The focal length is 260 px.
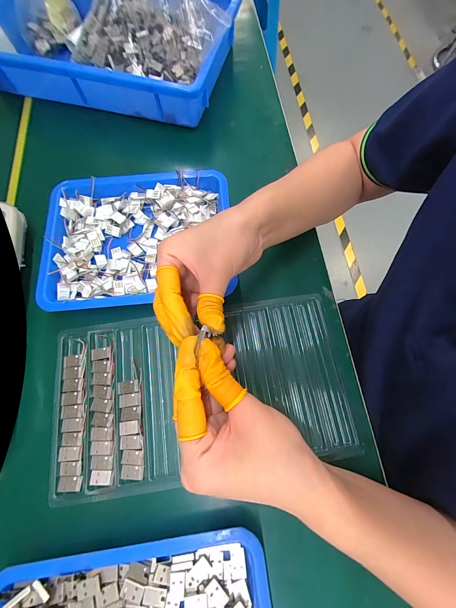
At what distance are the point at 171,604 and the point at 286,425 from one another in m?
0.189

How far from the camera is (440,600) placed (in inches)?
6.69

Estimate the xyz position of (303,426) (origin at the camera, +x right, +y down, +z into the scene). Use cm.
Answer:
(7.6, 12.3, 26.2)

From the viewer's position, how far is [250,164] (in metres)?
0.385

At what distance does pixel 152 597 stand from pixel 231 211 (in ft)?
1.036

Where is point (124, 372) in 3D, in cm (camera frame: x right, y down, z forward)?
(-10.8, 7.2, 27.4)

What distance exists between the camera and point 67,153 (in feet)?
1.426

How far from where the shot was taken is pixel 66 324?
29.5 cm

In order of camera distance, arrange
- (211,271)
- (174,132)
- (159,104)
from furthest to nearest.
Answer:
(174,132), (159,104), (211,271)

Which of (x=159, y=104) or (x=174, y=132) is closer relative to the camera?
(x=159, y=104)

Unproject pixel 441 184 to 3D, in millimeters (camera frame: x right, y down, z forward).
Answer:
(169, -94, 207)

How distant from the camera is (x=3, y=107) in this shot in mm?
437

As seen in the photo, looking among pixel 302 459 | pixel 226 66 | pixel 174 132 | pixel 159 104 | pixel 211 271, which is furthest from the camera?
pixel 226 66

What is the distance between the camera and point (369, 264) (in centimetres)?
113.1

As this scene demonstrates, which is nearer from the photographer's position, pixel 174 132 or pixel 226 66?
pixel 174 132

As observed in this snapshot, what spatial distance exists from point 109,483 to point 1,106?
0.595m

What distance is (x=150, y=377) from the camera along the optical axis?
0.274 meters

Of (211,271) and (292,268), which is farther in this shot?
(292,268)

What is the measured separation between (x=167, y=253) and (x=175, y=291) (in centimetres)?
3.3

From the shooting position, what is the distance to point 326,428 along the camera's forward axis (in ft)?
0.845

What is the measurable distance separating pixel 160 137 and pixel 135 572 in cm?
51.1

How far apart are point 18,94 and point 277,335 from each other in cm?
55.1

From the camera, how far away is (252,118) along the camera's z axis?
1.318 ft
